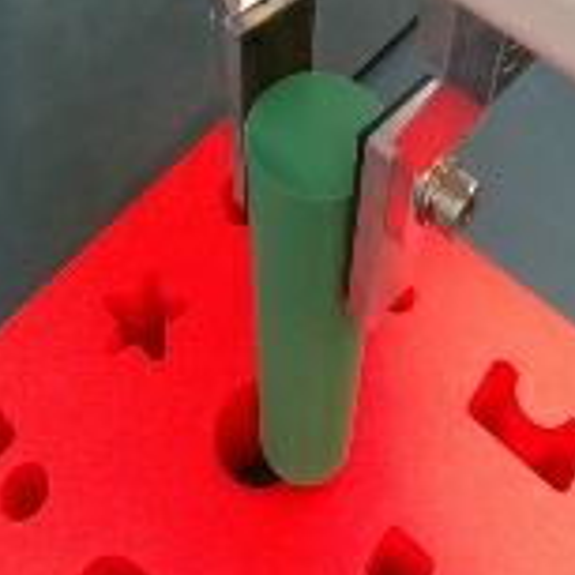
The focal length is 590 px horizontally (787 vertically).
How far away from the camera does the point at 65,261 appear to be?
0.955 ft

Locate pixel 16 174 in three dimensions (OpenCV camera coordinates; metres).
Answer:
(-0.127, -0.039, 0.278)

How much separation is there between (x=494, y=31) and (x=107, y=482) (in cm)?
17.4

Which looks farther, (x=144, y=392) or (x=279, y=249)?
(x=144, y=392)

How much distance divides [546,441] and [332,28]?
243 mm

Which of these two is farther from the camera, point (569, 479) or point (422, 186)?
point (569, 479)

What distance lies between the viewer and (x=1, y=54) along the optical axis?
27.6 cm

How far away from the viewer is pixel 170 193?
0.282 metres

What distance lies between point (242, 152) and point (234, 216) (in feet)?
0.510

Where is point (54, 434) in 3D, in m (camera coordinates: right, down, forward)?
(-0.089, 0.042, 0.221)

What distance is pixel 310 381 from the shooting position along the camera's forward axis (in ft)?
0.512

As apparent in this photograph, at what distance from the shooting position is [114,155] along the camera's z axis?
30.5 centimetres

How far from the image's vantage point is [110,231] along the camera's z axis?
270 millimetres

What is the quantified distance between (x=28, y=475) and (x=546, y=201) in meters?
0.297

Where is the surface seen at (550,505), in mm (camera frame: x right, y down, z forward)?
(93, 58, 204)

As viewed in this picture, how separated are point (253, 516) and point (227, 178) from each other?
0.131 meters

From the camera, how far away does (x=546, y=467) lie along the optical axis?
230mm

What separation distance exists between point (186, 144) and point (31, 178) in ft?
0.271

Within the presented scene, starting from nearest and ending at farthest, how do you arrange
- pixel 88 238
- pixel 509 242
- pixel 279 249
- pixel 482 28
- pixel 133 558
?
pixel 482 28, pixel 279 249, pixel 133 558, pixel 88 238, pixel 509 242

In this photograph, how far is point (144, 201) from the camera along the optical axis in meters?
0.280

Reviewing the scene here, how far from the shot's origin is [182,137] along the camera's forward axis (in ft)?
1.071

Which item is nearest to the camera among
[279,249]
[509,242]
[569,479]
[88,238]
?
[279,249]
